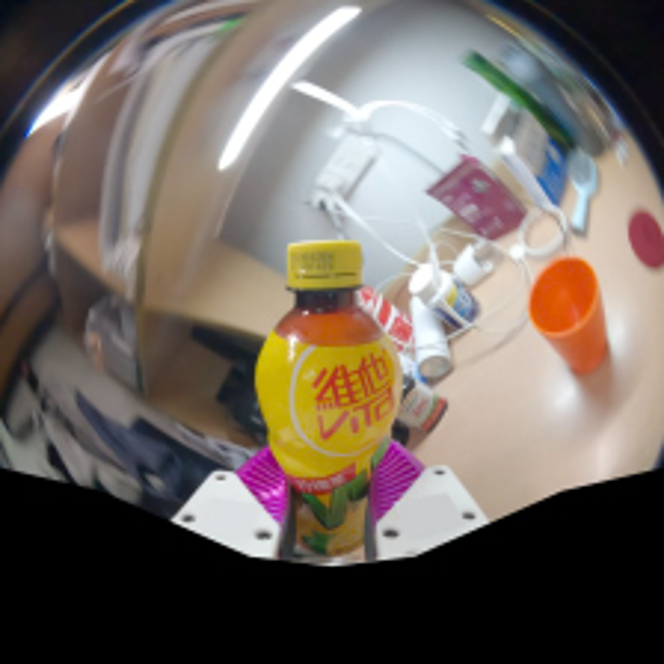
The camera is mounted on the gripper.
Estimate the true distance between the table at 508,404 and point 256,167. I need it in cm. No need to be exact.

66

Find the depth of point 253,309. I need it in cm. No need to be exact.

44

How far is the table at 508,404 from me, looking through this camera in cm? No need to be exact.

24

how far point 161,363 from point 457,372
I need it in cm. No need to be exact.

67

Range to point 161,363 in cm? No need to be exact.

57

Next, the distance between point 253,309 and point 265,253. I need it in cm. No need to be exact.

26

